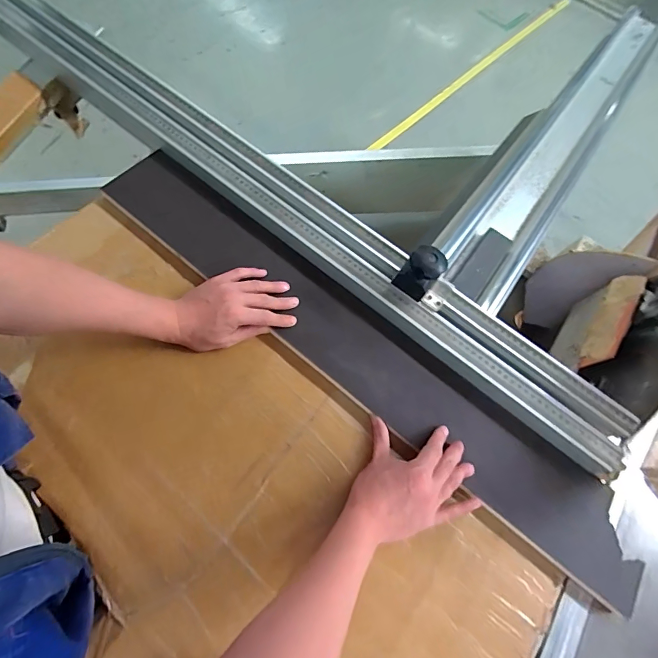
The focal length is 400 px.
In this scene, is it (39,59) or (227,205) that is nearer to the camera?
(227,205)

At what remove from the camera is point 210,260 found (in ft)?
2.042

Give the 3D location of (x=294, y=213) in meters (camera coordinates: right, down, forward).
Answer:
(-0.054, -0.177, 0.593)

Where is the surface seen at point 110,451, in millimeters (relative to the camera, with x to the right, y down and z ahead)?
(-269, 148, 489)

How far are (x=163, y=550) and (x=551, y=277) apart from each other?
913 mm

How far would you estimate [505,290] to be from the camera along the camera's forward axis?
802mm

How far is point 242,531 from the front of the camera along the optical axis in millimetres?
489

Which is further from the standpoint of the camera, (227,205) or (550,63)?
(550,63)

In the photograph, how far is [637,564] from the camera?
536 millimetres

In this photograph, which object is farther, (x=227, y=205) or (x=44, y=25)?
(x=44, y=25)

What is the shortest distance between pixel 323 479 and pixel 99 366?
1.066 feet

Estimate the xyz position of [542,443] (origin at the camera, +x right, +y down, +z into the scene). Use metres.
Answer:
(0.274, 0.145, 0.562)

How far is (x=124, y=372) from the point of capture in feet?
1.706

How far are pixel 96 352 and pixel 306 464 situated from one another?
1.032 feet

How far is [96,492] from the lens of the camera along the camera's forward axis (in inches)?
18.60

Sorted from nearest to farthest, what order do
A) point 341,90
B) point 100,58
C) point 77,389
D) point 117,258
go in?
point 77,389 < point 117,258 < point 100,58 < point 341,90

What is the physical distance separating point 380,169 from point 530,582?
126.6 cm

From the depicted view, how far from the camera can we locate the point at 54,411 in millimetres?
492

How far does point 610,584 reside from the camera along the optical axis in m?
0.526

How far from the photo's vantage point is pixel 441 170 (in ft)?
4.806

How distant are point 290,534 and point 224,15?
2.748 m

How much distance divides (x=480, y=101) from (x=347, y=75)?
0.867m

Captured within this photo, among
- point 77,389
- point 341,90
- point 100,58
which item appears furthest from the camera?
point 341,90
